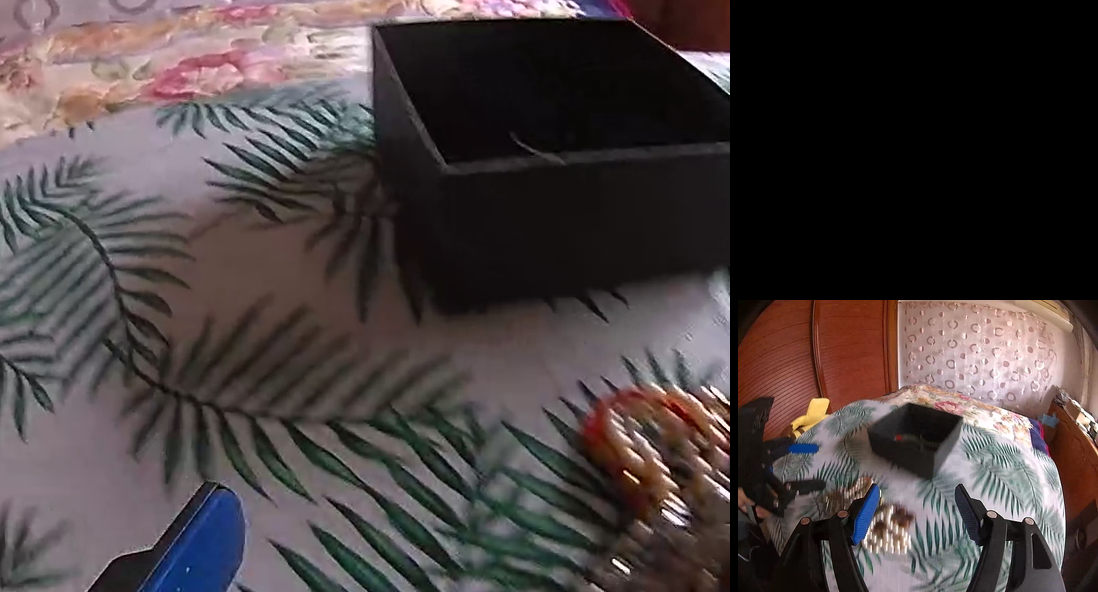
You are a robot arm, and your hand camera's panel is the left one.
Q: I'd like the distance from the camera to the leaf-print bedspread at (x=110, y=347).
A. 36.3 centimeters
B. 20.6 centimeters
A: B
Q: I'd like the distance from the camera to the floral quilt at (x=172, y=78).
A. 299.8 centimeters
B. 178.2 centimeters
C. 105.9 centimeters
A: C
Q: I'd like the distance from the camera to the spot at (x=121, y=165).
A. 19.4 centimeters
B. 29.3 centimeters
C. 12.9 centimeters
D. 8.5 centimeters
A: B
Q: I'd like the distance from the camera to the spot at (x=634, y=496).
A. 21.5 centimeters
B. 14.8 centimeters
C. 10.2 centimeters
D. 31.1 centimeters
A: B
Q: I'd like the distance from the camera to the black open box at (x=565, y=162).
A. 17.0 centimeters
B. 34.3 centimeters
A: A
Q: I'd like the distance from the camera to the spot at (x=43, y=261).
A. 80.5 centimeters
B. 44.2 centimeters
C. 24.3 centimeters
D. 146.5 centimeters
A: C
